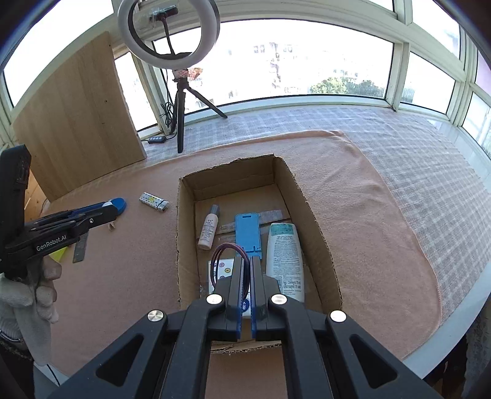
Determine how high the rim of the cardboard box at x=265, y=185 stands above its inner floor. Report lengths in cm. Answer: 5.8
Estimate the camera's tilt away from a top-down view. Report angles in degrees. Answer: 40
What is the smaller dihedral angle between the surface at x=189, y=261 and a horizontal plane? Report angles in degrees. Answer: 86
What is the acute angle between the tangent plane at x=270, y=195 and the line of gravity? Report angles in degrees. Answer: 87
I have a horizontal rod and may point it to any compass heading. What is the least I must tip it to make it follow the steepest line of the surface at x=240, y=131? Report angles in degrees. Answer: 0
